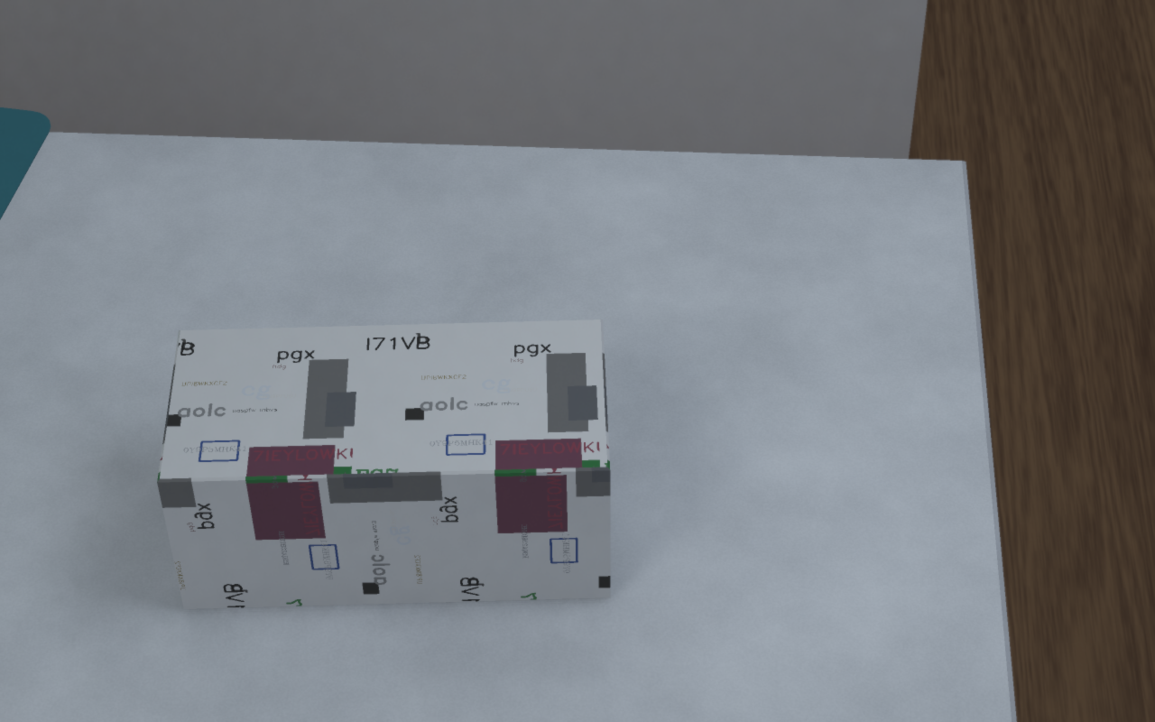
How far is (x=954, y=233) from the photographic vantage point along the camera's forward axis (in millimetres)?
894

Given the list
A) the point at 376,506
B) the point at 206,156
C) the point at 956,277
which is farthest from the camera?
the point at 206,156

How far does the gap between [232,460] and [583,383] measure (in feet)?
0.384

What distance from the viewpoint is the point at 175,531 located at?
2.411 feet

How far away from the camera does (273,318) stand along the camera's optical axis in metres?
0.864

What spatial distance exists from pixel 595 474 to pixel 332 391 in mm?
93

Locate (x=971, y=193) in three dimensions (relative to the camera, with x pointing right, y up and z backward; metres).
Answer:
(0.374, 0.159, -2.156)

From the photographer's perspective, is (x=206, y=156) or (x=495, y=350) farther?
(x=206, y=156)

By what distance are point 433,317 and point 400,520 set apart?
0.146 meters

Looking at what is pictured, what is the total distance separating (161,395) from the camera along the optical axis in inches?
32.89

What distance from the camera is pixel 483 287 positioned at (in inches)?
34.45

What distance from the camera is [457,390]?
2.442 feet

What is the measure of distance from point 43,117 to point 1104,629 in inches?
43.14

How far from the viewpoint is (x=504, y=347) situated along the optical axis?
758 mm

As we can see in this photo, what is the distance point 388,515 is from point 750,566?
0.423 ft

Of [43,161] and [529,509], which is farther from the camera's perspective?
[43,161]

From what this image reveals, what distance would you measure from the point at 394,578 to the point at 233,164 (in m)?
0.245

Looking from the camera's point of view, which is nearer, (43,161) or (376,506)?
(376,506)

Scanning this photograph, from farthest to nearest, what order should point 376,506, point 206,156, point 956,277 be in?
point 206,156 → point 956,277 → point 376,506

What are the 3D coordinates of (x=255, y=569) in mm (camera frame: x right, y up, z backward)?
(-106, -69, -749)

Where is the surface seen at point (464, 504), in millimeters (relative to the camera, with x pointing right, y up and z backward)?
(-36, -46, -729)

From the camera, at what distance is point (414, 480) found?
721 millimetres

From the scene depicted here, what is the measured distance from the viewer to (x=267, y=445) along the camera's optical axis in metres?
0.728
